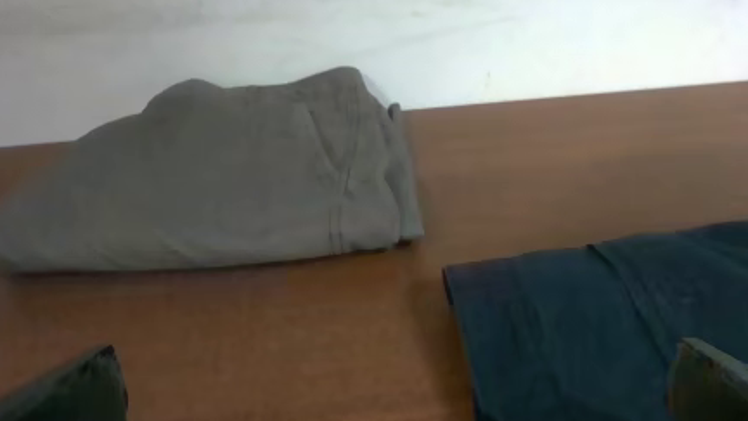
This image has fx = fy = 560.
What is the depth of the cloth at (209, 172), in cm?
45.1
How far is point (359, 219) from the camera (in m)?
0.40
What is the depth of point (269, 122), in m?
0.52
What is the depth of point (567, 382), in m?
0.27
